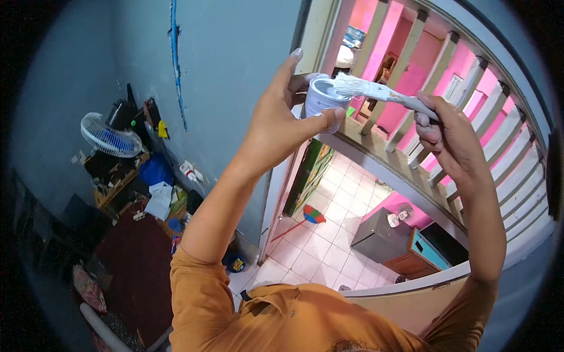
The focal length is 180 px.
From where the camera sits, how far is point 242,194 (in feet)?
0.739

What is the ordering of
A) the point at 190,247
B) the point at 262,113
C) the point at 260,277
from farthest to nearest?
the point at 260,277 → the point at 190,247 → the point at 262,113

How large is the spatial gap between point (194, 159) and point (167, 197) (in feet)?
2.336

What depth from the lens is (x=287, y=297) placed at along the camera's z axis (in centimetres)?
30.3

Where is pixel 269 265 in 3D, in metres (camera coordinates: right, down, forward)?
(-0.200, 1.081, 1.958)

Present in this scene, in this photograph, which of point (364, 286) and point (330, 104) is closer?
point (330, 104)

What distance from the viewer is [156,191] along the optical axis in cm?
127.9

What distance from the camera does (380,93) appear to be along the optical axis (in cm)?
17.4

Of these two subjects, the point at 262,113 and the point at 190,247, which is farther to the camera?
the point at 190,247

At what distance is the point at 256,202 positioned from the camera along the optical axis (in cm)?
74.3

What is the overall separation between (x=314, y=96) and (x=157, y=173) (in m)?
1.717

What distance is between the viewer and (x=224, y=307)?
8.80 inches

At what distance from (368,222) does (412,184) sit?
1991 millimetres

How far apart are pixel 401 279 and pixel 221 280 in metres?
2.682

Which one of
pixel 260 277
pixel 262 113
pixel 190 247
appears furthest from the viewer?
pixel 260 277

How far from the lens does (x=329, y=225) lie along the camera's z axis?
235.3 centimetres

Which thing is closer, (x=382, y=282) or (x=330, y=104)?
(x=330, y=104)

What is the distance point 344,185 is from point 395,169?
2.580m

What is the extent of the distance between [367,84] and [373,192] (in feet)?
9.855

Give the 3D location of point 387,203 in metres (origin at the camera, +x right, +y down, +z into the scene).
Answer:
(1.241, 0.340, 1.936)

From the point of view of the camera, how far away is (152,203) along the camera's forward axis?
1.297 m

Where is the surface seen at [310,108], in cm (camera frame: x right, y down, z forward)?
(3.1, -8.3, 21.4)

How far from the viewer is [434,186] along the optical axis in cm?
31.2
